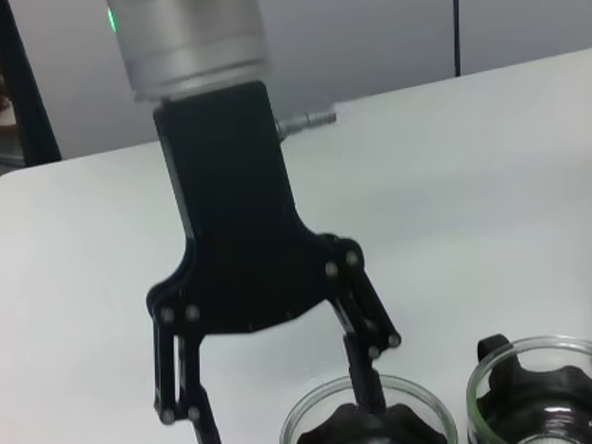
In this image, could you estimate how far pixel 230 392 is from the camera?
47.4cm

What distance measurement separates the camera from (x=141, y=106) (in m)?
0.794

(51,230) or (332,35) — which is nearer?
(51,230)

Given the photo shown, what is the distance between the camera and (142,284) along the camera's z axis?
56.2 centimetres

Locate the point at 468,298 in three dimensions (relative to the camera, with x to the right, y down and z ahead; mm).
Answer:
(99, 44, 507)

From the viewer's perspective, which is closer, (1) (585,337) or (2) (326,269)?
(2) (326,269)

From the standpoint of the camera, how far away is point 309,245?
329 mm

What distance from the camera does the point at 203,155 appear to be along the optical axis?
30.8 cm

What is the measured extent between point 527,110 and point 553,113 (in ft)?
0.063

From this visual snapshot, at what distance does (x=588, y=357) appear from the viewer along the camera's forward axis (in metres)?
0.399

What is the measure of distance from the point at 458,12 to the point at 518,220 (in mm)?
315

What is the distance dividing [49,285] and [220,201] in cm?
29.6

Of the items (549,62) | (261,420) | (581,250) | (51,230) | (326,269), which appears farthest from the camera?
(549,62)

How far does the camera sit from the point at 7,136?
2352 mm

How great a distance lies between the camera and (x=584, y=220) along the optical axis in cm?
55.0

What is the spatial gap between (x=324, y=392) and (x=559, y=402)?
11.1 centimetres

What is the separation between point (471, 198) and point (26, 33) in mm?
403

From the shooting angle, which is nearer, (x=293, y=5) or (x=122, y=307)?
(x=122, y=307)

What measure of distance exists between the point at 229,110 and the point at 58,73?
19.82 inches

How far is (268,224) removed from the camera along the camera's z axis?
1.055 ft

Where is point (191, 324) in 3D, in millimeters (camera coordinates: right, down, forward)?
(-39, 39, 330)

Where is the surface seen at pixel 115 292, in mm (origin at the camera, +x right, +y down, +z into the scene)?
(-115, 45, 557)

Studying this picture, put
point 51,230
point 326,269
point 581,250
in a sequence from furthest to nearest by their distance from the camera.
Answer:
point 51,230
point 581,250
point 326,269
